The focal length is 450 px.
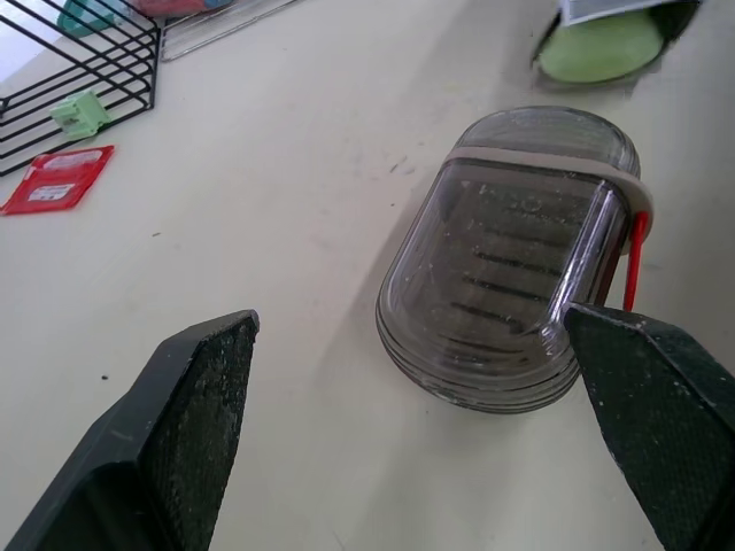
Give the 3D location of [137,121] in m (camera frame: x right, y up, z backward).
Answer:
(-0.199, 0.134, -0.381)

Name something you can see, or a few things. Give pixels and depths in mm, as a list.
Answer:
- red clip [633, 261]: 142 mm
- soap bar [597, 49]: 204 mm

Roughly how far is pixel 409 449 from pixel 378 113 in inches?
7.66

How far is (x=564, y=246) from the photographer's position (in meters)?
0.13

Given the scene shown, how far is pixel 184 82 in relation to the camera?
394 mm

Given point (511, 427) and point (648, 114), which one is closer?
point (511, 427)

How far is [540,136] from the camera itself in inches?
6.18

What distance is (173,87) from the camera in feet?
1.30

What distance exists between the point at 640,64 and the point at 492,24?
0.366 ft

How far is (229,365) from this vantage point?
0.09 metres

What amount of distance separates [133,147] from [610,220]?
35.1 cm

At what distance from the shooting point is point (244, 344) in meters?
0.10

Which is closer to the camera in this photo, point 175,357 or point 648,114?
point 175,357

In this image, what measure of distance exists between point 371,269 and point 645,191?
0.11 metres

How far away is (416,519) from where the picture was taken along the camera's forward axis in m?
0.14

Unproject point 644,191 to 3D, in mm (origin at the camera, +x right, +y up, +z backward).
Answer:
(84, 26, -137)

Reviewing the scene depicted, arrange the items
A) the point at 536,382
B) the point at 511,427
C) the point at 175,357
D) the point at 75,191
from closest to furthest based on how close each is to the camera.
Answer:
the point at 175,357, the point at 536,382, the point at 511,427, the point at 75,191

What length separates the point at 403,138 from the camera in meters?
0.25
